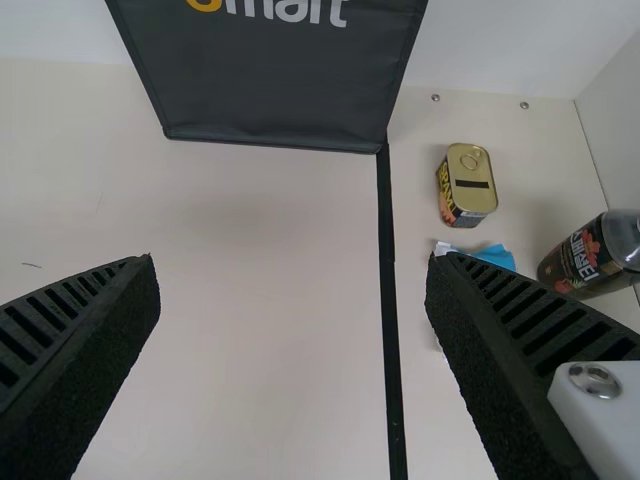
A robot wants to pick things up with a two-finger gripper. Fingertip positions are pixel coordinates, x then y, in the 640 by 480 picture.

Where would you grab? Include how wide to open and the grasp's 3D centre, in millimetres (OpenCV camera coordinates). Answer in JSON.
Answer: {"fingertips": [[433, 176], [492, 217]], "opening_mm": 90, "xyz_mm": [181, -55, 502]}

